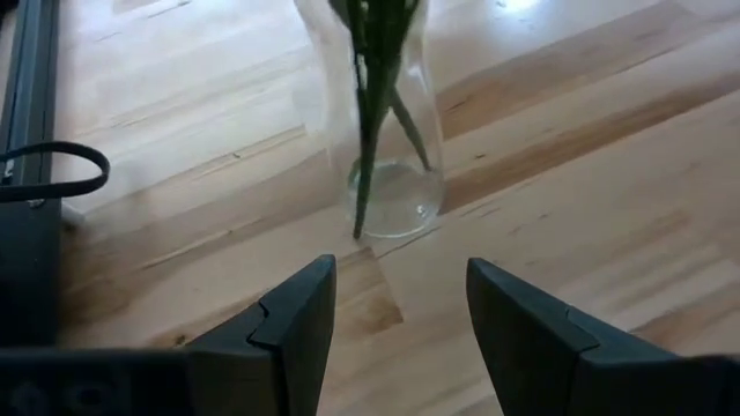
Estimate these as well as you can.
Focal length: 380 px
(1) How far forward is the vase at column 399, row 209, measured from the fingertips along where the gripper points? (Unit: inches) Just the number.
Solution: 3.9
